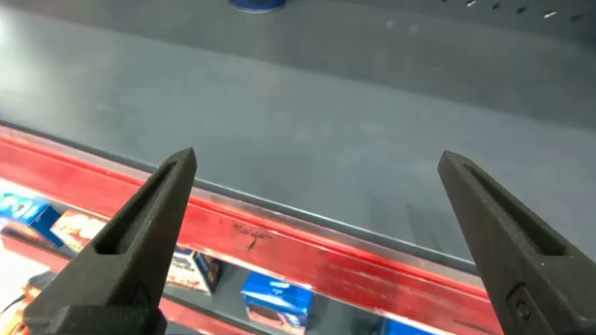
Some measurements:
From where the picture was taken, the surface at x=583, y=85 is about 27.3 cm away.
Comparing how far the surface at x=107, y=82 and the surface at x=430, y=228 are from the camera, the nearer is the surface at x=430, y=228.
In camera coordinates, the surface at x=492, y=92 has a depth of 26.1 cm.
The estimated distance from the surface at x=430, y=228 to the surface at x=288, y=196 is 8.3 cm.
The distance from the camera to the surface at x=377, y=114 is 23.7 cm.
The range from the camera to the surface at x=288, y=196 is 18.9 cm.
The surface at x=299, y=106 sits 24.0 cm from the camera.
